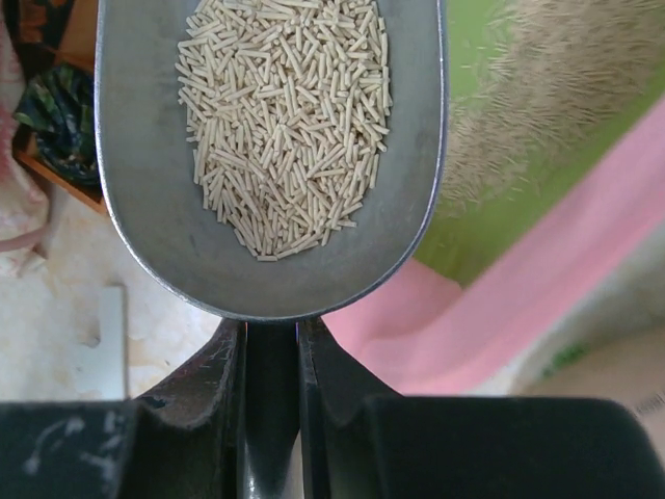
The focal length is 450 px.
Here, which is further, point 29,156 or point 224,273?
point 29,156

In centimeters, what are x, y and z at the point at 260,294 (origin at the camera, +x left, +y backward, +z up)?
(1.9, -11.8, -1.2)

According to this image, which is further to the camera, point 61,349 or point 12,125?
point 61,349

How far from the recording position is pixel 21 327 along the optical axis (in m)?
0.420

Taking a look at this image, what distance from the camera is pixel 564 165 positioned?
0.879ft

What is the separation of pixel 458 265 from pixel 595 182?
0.132 m

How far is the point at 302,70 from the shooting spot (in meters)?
0.121

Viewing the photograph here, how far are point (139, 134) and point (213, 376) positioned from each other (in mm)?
68

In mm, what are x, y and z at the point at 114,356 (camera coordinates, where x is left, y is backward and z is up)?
(191, -377, -93)

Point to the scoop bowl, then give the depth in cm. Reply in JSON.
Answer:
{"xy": [154, 177], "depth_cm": 11.7}

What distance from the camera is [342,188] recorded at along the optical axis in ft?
0.423

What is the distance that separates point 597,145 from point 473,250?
8.8 cm

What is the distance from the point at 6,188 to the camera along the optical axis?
0.325 m

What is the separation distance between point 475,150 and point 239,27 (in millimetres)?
195

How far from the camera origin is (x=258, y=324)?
0.116m

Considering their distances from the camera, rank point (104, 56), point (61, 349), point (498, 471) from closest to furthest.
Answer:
point (498, 471)
point (104, 56)
point (61, 349)

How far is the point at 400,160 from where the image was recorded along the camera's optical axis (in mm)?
120

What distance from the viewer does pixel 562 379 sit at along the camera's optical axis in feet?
0.856
